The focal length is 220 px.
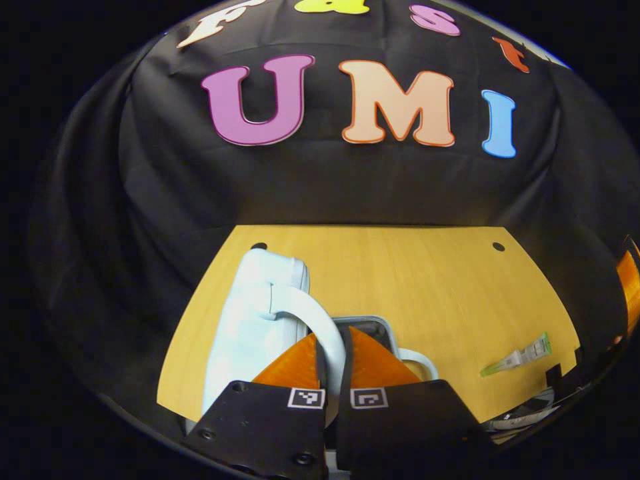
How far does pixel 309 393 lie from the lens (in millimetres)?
65

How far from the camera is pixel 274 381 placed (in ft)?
0.24

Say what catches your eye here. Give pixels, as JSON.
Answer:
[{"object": "wooden table", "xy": [419, 287]}, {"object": "suitcase lid", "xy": [253, 313]}]

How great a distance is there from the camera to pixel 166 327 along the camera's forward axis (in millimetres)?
456

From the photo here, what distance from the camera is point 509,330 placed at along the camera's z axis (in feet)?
0.72

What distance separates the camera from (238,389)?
6.4 centimetres

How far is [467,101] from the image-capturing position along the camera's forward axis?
19.7cm

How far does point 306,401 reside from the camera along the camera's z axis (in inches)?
2.32

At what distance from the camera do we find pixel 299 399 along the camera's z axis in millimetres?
60
